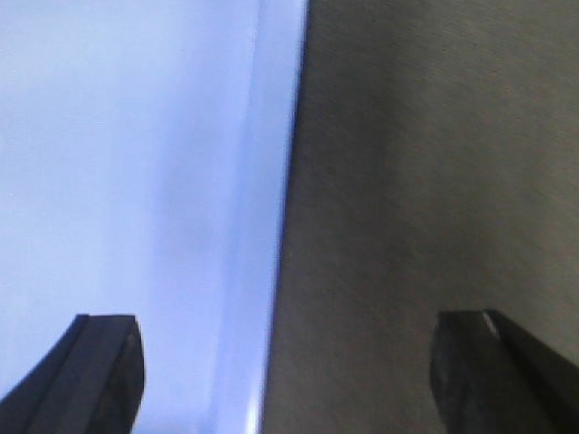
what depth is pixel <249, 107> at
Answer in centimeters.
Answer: approximately 22.0 centimeters
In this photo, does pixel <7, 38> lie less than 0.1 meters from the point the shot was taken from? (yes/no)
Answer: no
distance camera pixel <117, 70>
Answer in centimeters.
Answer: approximately 23.4 centimeters
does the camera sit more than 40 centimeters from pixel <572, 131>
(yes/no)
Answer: no
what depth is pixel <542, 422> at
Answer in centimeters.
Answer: approximately 7.9 centimeters
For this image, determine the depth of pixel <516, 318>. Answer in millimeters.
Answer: approximately 207 millimeters
